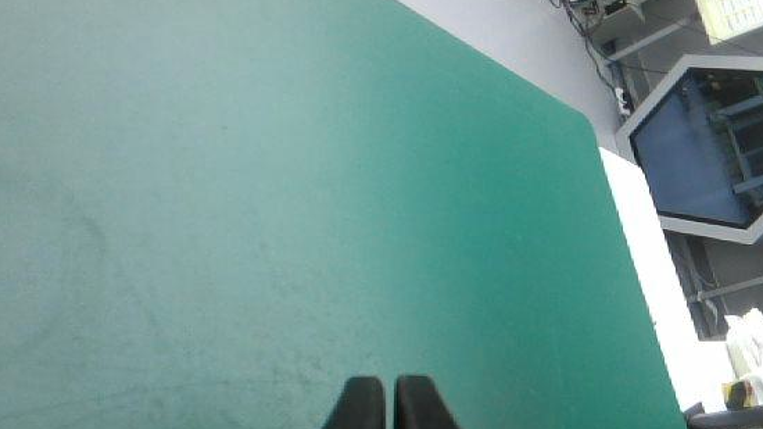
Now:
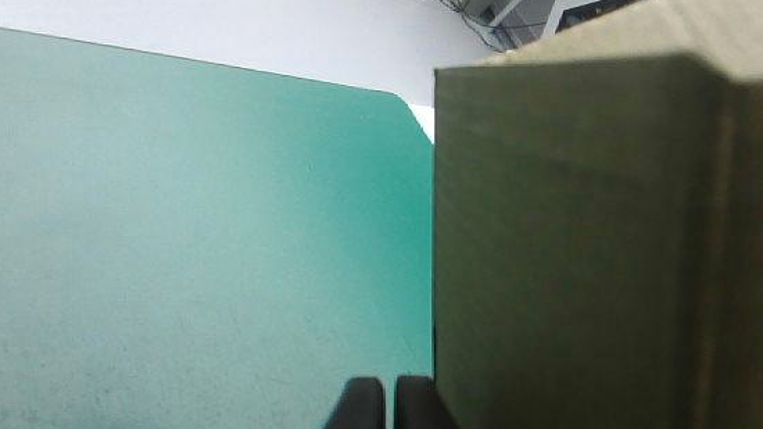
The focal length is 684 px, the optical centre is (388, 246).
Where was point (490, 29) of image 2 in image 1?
[607, 62]
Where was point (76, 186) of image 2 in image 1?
[364, 139]
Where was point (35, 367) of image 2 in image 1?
[325, 313]
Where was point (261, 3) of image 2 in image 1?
out of view
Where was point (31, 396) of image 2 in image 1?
[321, 341]
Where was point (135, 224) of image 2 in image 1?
[401, 191]
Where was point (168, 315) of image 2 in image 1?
[417, 292]
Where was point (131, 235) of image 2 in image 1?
[397, 202]
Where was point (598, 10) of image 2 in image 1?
[725, 78]
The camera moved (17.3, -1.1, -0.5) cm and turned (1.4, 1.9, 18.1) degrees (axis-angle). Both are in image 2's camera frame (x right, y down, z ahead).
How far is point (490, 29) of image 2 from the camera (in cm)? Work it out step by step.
In image 1: (607, 62)
Lens distortion: small
With the camera's turn undone = (607, 62) rotated by (-1.4, -1.9, -18.1) degrees = (517, 27)
Shift in x = 517 - 490 = 27 px
Pixels from centre = 517 - 388 = 129 px
Depth = (focal length × move right - pixels from centre × move ahead) / shift = (684 × 17.3 - 129 × (-0.5)) / 27 = (11833.2 - (-64.5)) / 27 = 11897.7 / 27 = 440.7 cm
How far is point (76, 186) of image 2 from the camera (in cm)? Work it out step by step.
In image 1: (364, 139)
Lens distortion: small
With the camera's turn undone = (364, 139) rotated by (-1.4, -1.9, -18.1) degrees = (312, 172)
Shift in x = 312 - 76 = 236 px
Pixels from centre = 312 - 388 = -76 px
Depth = (focal length × move right - pixels from centre × move ahead) / shift = (684 × 17.3 - (-76) × (-0.5)) / 236 = (11833.2 - 38) / 236 = 11795.2 / 236 = 50.0 cm
